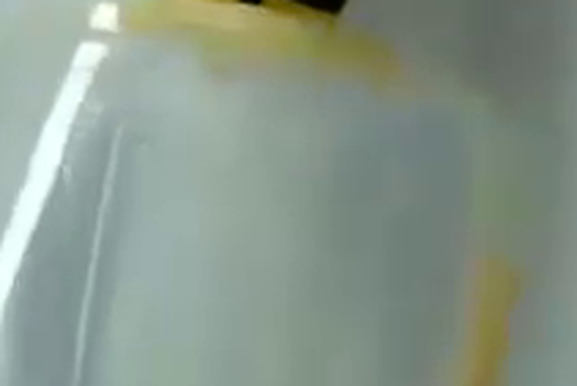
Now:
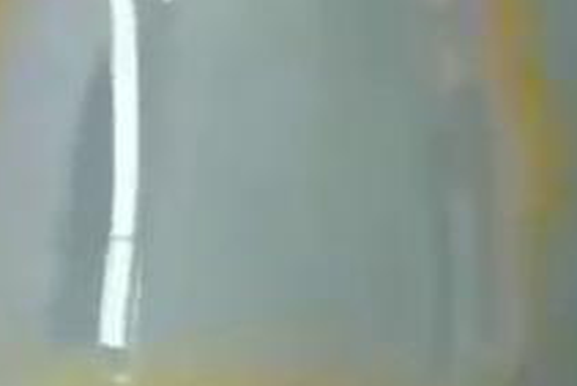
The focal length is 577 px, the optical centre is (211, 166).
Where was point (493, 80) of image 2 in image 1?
[453, 305]
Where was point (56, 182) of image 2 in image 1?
[7, 357]
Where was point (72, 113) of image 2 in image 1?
[18, 287]
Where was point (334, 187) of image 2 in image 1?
out of view
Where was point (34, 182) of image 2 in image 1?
out of view
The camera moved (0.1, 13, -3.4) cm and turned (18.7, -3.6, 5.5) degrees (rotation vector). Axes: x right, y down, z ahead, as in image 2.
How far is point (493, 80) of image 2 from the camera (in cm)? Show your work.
In image 1: (453, 305)
Lens distortion: too large to triangulate
Estimated depth ≈ 19.4 cm
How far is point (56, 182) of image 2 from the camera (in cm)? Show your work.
In image 1: (7, 357)
Lens distortion: too large to triangulate
Estimated depth ≈ 19.9 cm
